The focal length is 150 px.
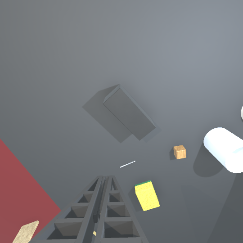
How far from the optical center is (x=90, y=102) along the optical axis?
421mm

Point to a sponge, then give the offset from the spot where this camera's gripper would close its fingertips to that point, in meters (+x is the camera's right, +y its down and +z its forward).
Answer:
(146,195), offset (0.096, 0.200, 0.383)

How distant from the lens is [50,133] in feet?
1.488

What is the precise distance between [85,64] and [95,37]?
0.223 ft

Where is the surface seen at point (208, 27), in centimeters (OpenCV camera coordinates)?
(20.7, -22.5, 35.6)

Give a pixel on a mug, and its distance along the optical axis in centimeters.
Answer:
(227, 144), 38.1 centimeters

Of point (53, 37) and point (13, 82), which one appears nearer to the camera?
point (53, 37)

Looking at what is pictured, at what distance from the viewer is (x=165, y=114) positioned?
436mm

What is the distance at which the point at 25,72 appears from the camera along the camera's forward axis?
0.390 metres

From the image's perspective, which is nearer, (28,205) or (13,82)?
(13,82)

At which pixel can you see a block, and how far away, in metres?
(179,152), 0.450 metres

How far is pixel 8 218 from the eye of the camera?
1.892 meters

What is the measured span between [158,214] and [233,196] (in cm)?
29.5

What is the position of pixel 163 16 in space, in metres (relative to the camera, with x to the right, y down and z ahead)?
(0.097, -0.241, 0.348)

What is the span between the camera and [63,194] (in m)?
0.540

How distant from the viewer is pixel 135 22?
352 millimetres

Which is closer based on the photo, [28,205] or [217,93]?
[217,93]

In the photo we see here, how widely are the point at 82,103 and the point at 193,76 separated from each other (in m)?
0.304

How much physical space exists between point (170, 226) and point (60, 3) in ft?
2.663

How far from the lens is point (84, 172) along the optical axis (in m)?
0.507
